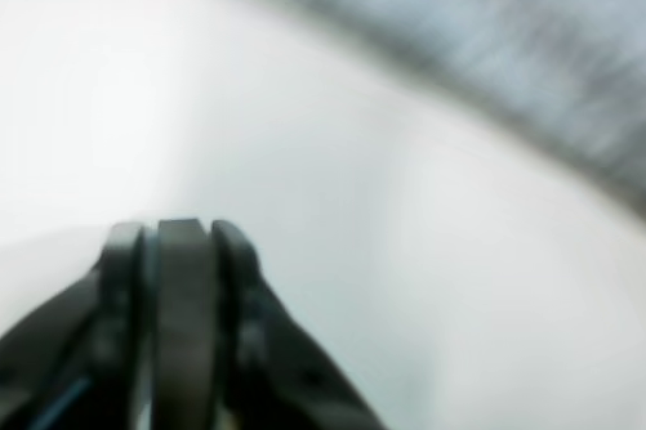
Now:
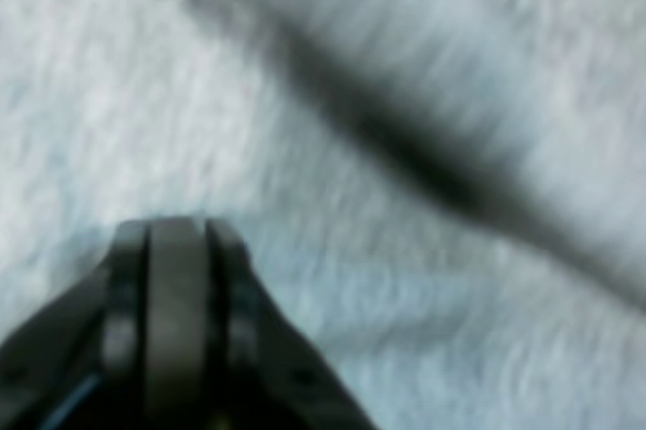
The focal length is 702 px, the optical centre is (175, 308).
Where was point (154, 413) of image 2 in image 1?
moved
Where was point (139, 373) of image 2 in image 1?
moved
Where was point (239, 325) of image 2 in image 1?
on the gripper
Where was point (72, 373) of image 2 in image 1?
on the gripper
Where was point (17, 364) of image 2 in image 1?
on the gripper
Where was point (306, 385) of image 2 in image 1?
on the gripper
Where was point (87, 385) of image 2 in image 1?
on the gripper
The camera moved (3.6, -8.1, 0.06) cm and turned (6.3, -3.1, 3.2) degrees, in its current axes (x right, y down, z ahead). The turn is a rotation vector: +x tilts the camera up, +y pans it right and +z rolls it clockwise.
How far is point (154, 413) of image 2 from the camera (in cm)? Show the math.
Match in image 1: it moved, so can't triangulate
Depth ≈ 9.3 cm
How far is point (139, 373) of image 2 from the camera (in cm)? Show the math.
Match in image 1: it moved, so can't triangulate
Depth ≈ 9.2 cm
